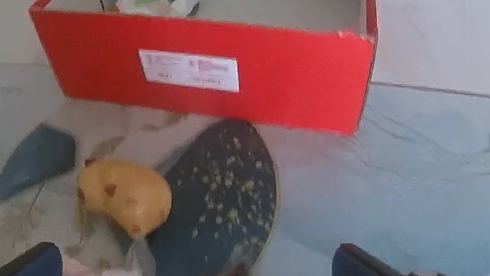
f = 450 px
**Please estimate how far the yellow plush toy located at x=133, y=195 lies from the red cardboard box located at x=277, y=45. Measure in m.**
0.145 meters

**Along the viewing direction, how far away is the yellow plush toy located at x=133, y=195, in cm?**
30.2 centimeters

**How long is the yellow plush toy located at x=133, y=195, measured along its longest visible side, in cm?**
7.3 centimeters

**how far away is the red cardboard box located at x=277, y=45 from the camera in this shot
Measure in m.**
0.311 meters

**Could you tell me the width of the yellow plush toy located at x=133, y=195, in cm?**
4.3 centimeters

